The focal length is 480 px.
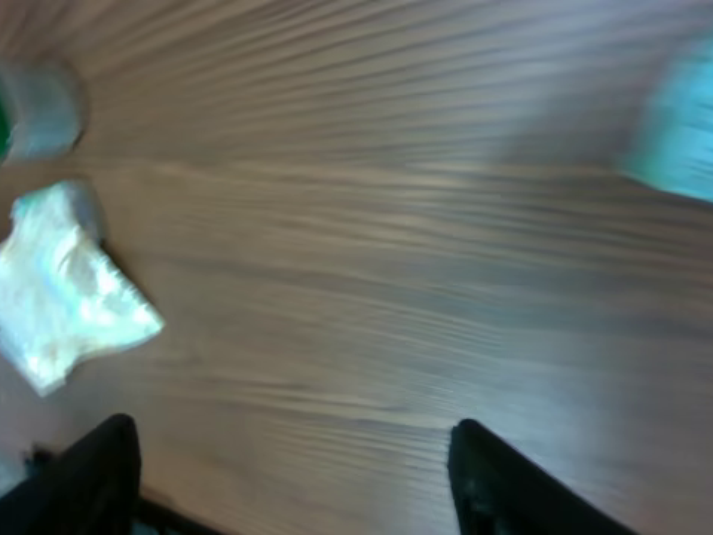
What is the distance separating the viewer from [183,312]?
386 millimetres

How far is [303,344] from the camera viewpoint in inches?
13.61

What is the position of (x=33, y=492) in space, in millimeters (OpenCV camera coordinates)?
(-43, 30, 60)

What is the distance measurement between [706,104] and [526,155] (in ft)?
0.230

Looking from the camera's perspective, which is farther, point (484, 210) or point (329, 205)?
point (329, 205)

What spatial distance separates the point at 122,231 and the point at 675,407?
38.9cm

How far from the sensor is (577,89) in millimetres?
230

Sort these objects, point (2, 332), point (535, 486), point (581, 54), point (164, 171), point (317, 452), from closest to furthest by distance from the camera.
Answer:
point (535, 486), point (581, 54), point (164, 171), point (317, 452), point (2, 332)

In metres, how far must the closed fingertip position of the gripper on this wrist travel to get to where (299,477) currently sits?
0.332

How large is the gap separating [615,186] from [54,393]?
577 millimetres

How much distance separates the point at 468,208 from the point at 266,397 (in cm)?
21.9

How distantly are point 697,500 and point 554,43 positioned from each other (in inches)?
9.64

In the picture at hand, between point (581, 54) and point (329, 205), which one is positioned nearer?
point (581, 54)

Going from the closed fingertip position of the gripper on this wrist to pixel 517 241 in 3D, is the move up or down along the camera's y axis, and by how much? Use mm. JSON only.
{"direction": "up", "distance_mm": 48}

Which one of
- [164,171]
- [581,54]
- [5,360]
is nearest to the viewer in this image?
[581,54]

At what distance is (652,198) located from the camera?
9.19 inches

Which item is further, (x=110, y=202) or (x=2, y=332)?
(x=2, y=332)

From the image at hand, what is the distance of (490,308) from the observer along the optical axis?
281 mm

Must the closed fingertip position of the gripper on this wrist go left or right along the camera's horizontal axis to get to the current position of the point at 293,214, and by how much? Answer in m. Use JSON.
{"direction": "left", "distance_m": 0.032}

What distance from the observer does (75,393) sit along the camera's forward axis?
0.499 metres

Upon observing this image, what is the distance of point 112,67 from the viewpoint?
1.086 ft

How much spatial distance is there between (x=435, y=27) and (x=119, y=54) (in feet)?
0.736

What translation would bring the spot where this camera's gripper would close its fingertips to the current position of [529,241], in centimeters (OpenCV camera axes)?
(9.9, -4.8, 16.6)

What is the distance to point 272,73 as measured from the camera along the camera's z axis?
285mm

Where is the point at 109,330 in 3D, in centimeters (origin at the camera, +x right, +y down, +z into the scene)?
(-21.9, 5.6, 40.6)

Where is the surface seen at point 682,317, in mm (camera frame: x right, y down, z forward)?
(155, 24, 246)

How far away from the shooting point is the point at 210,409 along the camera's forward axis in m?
0.412
